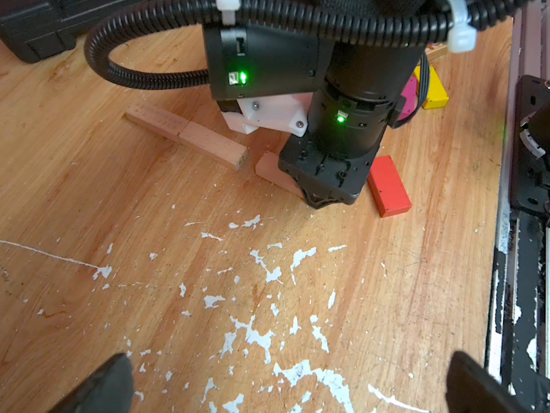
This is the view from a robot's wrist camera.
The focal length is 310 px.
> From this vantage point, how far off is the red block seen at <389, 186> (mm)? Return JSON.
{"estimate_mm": 328}
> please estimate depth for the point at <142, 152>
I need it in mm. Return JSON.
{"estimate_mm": 366}
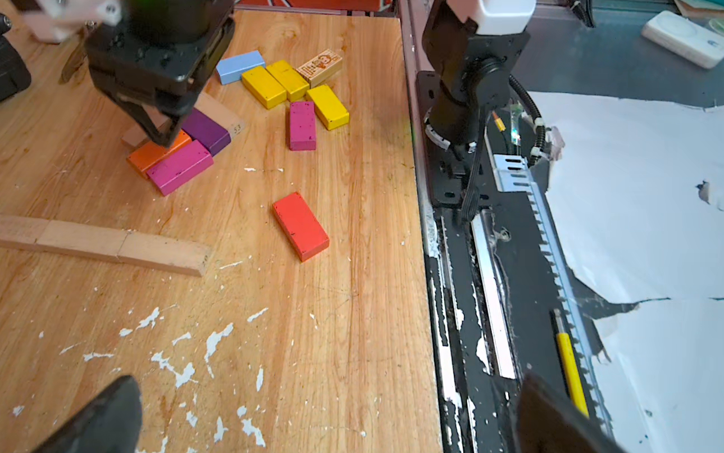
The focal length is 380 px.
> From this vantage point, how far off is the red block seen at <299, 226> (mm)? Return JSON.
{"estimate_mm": 357}
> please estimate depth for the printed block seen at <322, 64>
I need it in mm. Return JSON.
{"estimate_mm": 472}
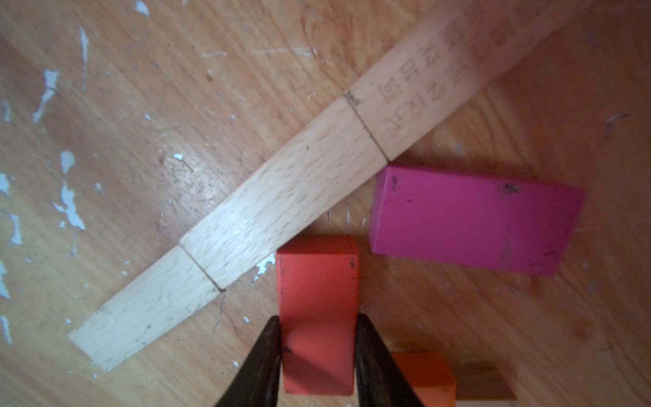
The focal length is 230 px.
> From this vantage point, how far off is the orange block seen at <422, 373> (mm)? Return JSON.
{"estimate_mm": 96}
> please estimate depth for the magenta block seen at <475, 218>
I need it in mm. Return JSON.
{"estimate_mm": 73}
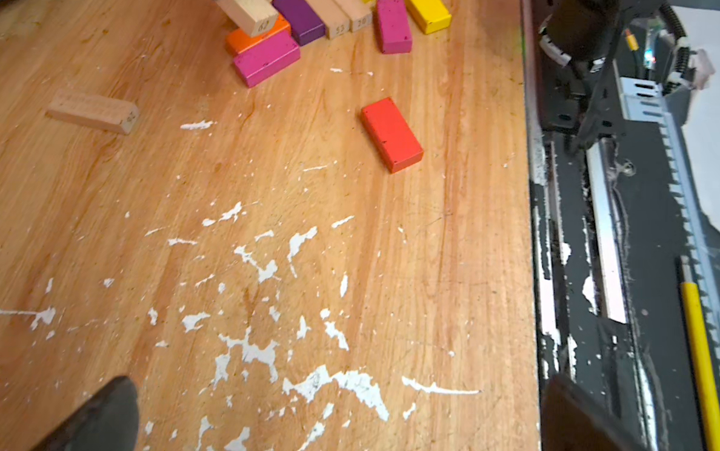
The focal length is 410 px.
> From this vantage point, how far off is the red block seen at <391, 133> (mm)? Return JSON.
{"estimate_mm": 345}
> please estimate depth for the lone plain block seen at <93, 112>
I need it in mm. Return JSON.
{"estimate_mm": 343}
